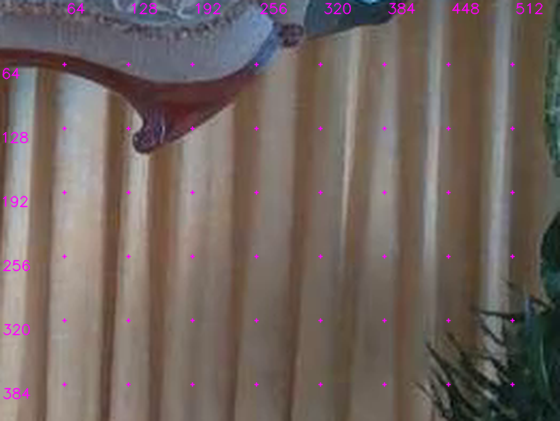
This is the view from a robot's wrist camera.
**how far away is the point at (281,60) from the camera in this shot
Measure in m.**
2.53 metres

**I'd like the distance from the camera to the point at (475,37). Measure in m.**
2.60 metres

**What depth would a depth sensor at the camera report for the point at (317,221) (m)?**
2.54 metres

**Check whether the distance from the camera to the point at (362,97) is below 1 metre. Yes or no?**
no

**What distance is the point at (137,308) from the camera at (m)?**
2.44 metres

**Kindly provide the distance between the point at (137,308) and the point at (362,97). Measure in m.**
0.92 metres

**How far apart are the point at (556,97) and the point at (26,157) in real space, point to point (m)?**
1.41 metres

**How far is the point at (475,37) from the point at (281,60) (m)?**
0.58 metres

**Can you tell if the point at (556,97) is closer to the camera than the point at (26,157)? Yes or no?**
yes

